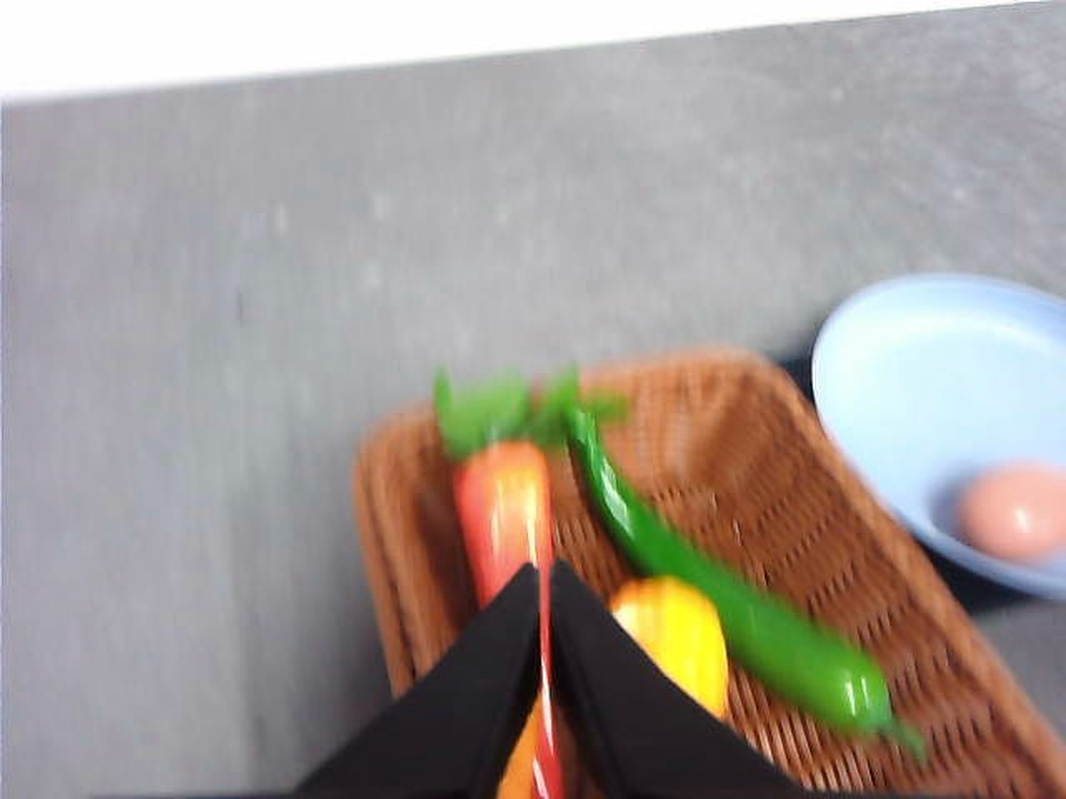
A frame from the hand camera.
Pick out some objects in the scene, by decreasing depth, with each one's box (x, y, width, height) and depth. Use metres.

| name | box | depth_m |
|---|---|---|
| light blue plate | [813, 275, 253, 324] | 0.427 |
| brown tray | [355, 351, 711, 448] | 0.363 |
| pink round object | [958, 463, 108, 98] | 0.336 |
| red carrot | [436, 378, 127, 421] | 0.291 |
| green chili pepper | [565, 406, 359, 353] | 0.281 |
| yellow vegetable | [610, 578, 118, 139] | 0.271 |

